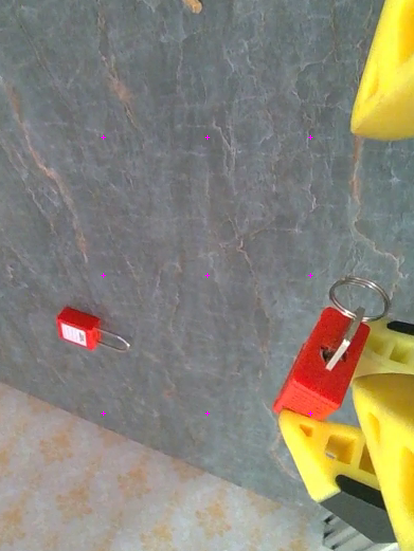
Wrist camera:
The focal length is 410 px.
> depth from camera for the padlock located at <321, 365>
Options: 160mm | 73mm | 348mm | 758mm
160mm
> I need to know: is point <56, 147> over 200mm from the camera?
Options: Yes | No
Yes
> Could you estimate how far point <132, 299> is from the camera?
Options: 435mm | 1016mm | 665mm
435mm
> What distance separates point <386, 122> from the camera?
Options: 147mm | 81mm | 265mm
81mm
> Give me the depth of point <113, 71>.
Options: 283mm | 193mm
283mm
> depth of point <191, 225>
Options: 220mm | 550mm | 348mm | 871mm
348mm
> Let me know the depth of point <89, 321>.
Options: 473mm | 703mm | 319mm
473mm
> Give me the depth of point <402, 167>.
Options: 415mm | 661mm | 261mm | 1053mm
261mm
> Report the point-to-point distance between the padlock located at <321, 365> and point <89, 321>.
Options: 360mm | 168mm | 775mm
360mm
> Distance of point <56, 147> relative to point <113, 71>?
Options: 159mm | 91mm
91mm
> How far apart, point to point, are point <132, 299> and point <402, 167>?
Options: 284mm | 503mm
284mm
